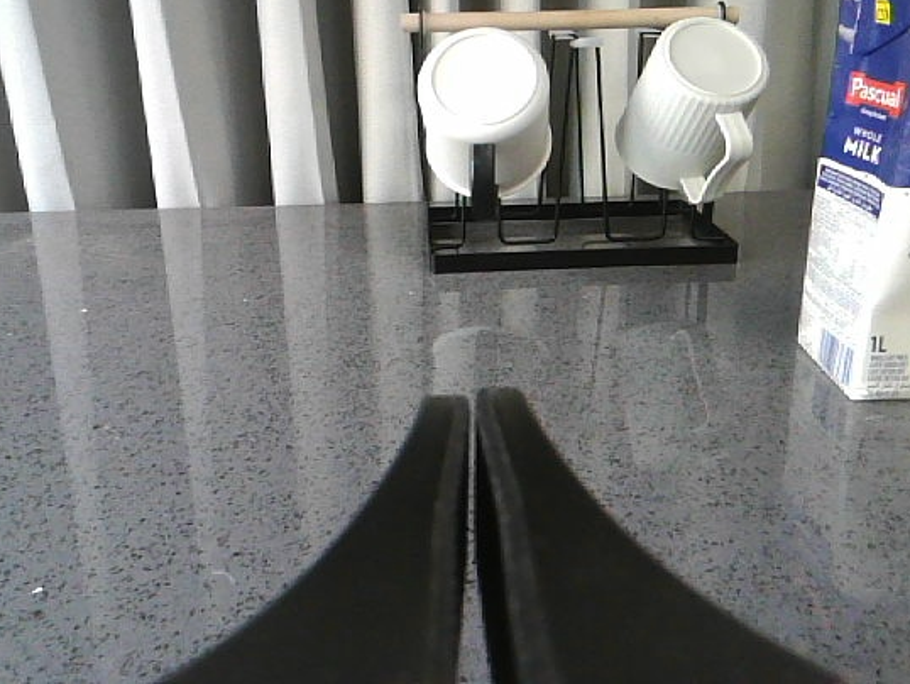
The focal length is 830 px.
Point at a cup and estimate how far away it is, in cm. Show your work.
Location: (684, 137)
Edge pixels: (659, 186), (738, 29)
Apparent span = √((738 − 659)² + (186 − 29)²) = 176 px
Physical span ≈ 11.7 cm
Distance = focal length × physical span ÷ apparent span = 830 × 11.7 ÷ 176 = 55.2 cm
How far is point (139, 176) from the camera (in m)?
0.785
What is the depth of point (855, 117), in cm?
40.6
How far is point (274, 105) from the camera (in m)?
0.739
